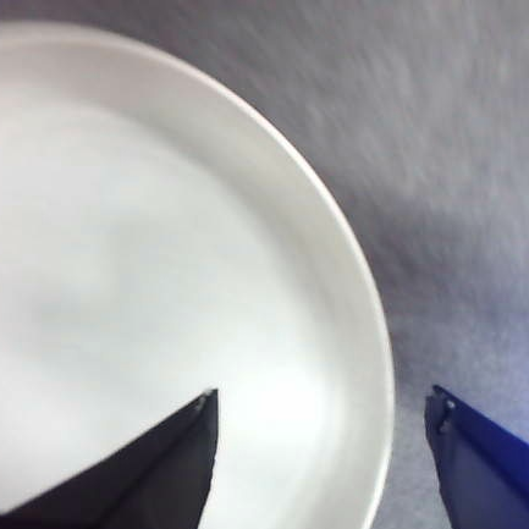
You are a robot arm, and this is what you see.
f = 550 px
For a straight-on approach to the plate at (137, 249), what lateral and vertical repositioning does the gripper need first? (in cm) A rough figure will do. left: 6 centimetres / up: 2 centimetres
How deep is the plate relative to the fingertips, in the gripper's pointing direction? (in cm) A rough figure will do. 7 centimetres
